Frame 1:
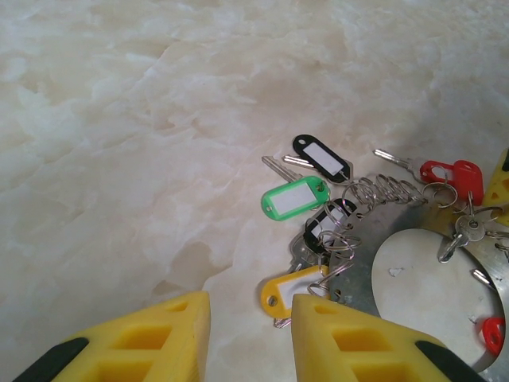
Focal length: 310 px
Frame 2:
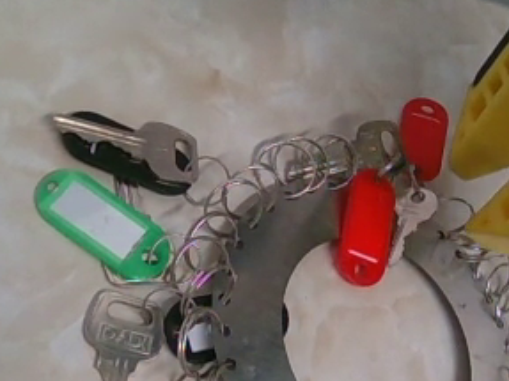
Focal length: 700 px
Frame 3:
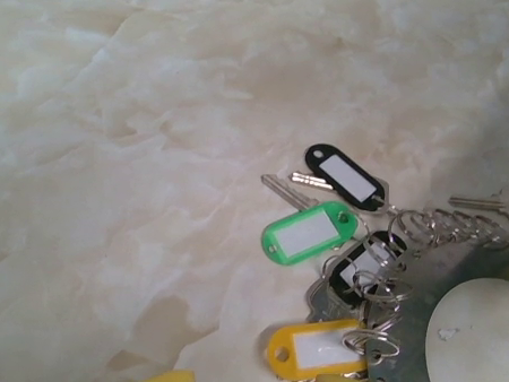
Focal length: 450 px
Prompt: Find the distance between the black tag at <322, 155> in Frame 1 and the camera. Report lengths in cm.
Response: Approximately 23.3 centimeters

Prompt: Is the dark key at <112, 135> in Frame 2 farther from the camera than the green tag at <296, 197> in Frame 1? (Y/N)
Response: Y

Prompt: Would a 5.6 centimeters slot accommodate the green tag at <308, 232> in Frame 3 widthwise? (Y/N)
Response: Y

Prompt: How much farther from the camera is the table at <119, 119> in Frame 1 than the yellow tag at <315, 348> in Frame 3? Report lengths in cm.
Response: 3.7 centimeters

